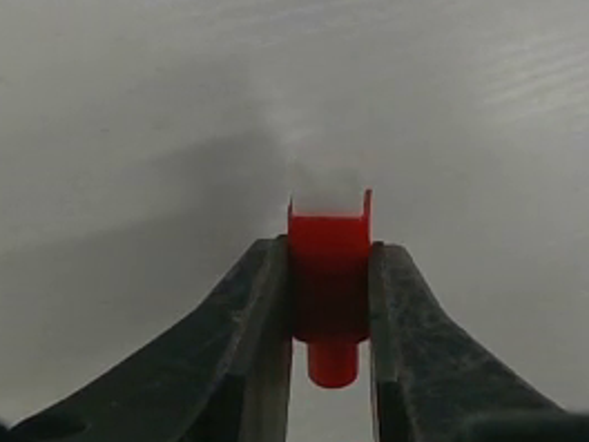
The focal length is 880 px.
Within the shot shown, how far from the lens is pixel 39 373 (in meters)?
0.169

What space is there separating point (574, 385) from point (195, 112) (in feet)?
0.382

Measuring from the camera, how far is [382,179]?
0.177 metres

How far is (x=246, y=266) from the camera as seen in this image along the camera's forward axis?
0.420 feet

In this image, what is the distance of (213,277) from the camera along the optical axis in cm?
17.3

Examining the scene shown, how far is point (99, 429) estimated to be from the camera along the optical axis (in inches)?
2.90

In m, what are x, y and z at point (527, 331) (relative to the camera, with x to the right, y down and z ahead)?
(0.054, 0.026, 0.201)

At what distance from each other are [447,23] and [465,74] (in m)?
0.012

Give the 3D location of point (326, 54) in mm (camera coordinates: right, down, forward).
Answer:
(6, -32, 165)

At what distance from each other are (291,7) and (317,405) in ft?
0.277

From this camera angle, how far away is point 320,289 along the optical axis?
14.1 centimetres

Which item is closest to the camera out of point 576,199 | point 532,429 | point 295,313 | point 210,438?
point 532,429

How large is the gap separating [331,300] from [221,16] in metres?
0.055

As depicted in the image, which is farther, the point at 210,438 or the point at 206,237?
the point at 206,237

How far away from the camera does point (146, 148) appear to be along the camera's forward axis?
0.161 metres

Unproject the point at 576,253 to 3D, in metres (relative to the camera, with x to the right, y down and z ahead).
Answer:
(0.065, 0.007, 0.198)

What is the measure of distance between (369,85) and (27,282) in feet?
0.240

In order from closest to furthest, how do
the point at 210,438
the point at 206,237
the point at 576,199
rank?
the point at 210,438
the point at 206,237
the point at 576,199

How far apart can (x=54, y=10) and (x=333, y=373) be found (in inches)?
3.07

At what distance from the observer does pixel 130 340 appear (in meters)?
0.172

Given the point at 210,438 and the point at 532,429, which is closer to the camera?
the point at 532,429

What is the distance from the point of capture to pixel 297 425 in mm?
190

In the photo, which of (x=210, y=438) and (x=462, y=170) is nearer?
(x=210, y=438)
